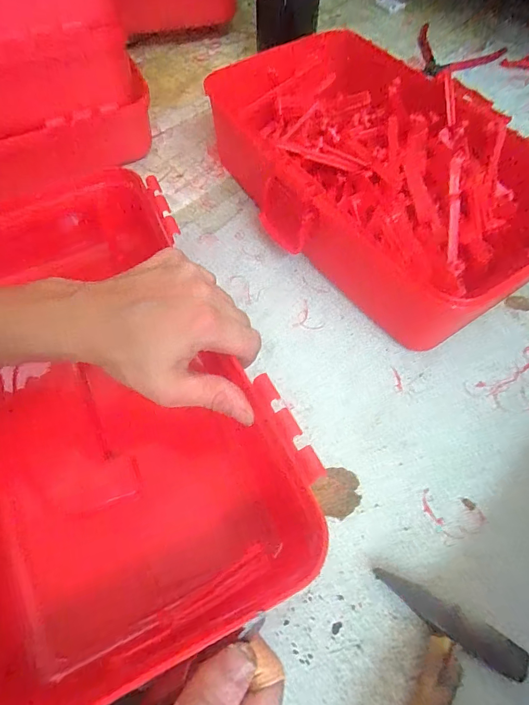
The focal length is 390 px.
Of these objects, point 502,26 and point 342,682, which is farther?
point 502,26

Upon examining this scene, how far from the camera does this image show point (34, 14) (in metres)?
0.311

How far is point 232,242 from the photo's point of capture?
0.403 m

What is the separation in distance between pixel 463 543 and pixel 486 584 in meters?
0.026

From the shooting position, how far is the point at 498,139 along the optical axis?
326mm

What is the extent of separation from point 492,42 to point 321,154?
0.454 m

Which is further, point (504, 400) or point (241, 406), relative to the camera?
point (504, 400)

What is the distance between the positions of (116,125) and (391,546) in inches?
17.85

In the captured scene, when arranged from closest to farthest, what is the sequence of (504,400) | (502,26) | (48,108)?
1. (504,400)
2. (48,108)
3. (502,26)

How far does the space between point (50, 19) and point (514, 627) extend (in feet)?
1.819

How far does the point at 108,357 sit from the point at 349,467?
18.8cm

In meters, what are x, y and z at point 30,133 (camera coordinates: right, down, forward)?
(-0.218, -0.204, 0.367)

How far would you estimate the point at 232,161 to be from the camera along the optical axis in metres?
0.452

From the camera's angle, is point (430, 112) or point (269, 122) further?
point (269, 122)

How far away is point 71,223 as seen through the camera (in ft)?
1.146

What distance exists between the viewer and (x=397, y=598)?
25.6 centimetres

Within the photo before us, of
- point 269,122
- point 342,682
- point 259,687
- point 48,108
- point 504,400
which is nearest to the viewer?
point 259,687

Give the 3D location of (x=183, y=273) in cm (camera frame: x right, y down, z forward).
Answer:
(-5.1, -4.9, 24.6)

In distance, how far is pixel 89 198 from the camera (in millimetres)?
337

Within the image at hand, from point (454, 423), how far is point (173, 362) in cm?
22.6

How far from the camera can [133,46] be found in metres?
0.572

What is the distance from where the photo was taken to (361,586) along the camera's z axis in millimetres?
260

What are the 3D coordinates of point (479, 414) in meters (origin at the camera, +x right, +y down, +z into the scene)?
(0.173, 0.050, 0.317)
